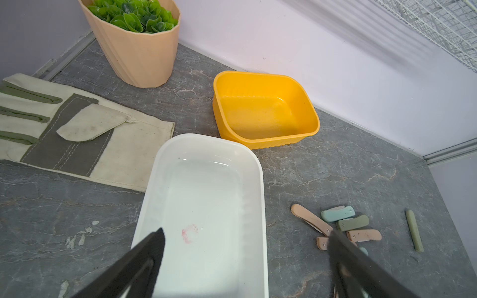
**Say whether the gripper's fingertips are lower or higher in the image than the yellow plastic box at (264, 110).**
Lower

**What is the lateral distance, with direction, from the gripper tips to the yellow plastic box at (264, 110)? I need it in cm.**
Right: 6.3 centimetres

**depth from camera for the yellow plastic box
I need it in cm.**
44.1 centimetres

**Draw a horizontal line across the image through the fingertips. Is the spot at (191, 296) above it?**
No

